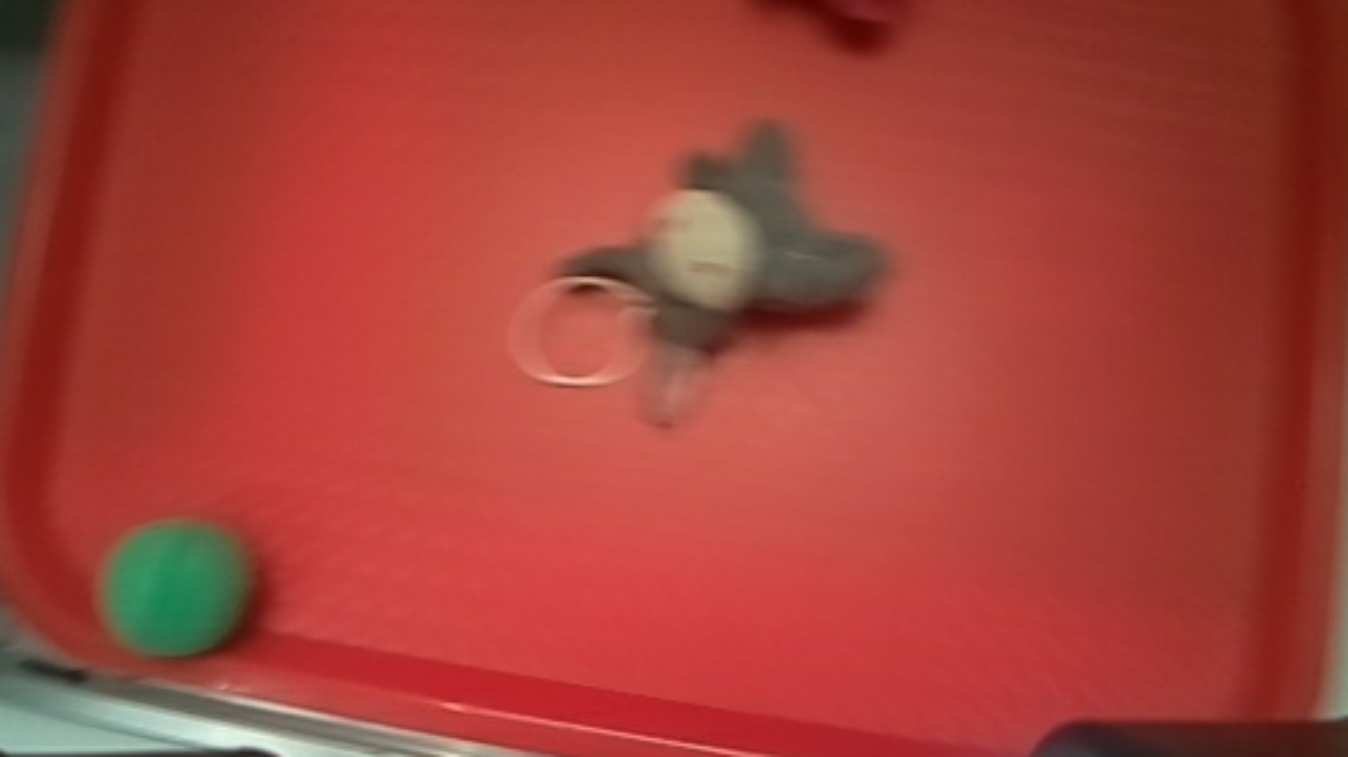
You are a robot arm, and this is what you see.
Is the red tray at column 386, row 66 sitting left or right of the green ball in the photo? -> right
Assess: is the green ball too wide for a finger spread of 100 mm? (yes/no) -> no
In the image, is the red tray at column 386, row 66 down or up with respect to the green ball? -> up
